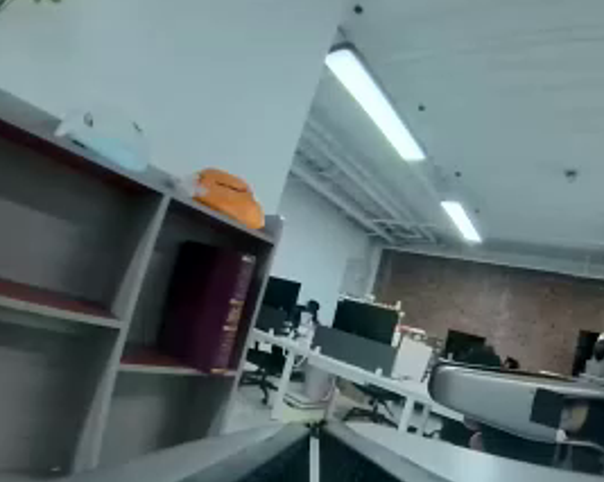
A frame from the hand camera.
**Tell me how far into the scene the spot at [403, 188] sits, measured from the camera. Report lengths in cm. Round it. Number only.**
421

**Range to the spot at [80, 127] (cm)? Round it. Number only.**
42

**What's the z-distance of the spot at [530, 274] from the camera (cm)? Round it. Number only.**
463

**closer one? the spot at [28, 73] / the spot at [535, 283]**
spot at [28, 73]

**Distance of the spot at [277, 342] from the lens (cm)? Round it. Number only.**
310

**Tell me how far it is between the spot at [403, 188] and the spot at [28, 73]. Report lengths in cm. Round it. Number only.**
417

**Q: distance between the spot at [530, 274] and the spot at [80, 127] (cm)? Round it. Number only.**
573

